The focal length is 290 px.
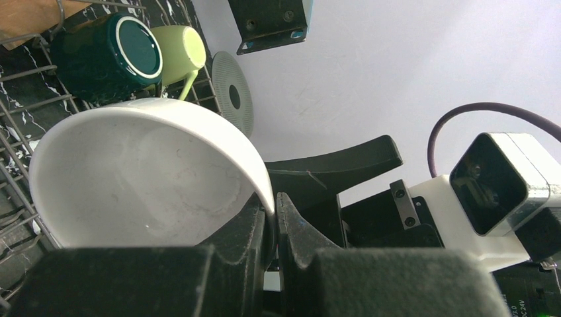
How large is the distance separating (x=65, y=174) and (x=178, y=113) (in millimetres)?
66

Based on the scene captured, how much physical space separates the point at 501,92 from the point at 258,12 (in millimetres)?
692

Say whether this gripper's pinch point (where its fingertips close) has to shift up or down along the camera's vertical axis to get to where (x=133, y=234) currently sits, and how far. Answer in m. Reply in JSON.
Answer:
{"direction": "down", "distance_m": 0.024}

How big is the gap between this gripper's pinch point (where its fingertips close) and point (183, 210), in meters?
0.051

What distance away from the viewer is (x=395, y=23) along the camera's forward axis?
0.613 metres

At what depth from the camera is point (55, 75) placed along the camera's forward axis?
1.040 ft

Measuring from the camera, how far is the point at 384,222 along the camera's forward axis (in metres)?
0.187

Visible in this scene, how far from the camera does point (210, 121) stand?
0.116 meters

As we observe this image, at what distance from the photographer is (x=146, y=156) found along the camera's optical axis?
143 millimetres

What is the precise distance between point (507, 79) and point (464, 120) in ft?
0.377

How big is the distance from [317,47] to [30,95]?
1.803 ft

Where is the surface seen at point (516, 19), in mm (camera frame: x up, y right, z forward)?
(282, 479, 562)

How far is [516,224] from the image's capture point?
138mm

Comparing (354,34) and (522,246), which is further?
(354,34)

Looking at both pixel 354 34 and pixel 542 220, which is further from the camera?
pixel 354 34

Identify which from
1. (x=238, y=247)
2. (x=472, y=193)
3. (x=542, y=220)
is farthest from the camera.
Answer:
(x=472, y=193)

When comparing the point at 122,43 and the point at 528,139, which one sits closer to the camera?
the point at 528,139

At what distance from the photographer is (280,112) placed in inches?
29.70

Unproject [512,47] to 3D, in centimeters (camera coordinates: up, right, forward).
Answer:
(23.6, 49.1, 58.4)

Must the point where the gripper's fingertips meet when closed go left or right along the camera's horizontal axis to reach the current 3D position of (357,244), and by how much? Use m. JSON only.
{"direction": "right", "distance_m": 0.057}

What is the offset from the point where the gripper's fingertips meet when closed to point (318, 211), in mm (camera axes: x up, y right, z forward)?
(-17, 32, 48)

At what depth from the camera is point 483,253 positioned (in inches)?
5.84

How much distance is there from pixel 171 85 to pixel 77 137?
0.382 m

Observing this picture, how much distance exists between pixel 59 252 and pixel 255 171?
8.7 centimetres

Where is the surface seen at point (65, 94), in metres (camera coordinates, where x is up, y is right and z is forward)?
(0.077, -0.242, 0.325)

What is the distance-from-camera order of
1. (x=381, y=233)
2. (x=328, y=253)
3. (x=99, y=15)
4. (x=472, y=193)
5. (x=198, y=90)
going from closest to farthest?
(x=328, y=253) < (x=472, y=193) < (x=381, y=233) < (x=99, y=15) < (x=198, y=90)

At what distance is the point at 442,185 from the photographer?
176 mm
